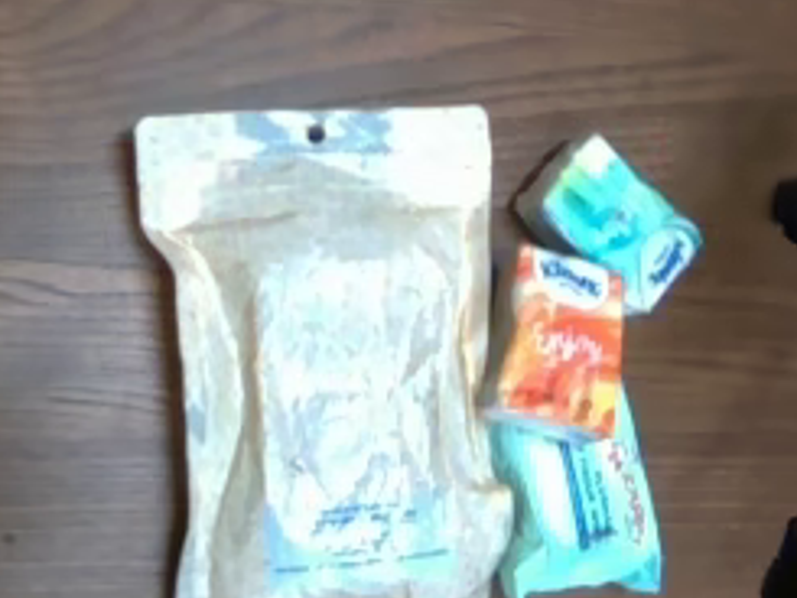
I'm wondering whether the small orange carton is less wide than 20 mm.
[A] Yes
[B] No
[B]
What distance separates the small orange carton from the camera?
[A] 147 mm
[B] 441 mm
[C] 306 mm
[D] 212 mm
[B]
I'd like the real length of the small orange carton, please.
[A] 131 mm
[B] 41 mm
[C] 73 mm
[C]
